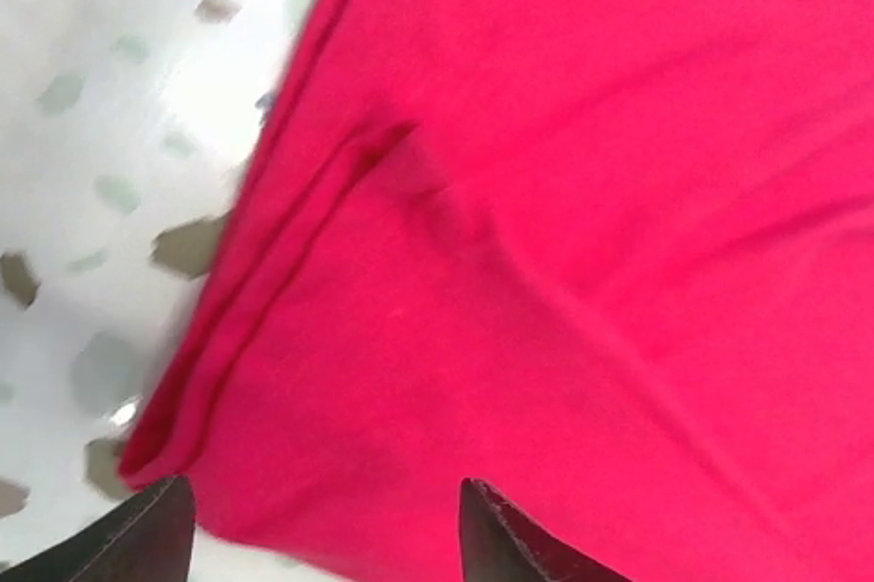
<question>Gripper needs to go left or right to reach the cloth near [584, 240]?
A. left
B. right</question>
<answer>B. right</answer>
<question>how far do the fingers have to go forward to get to the cloth near [584, 240]
A. 3.2cm
B. 10.9cm
C. 5.9cm
D. 1.7cm</question>
<answer>B. 10.9cm</answer>
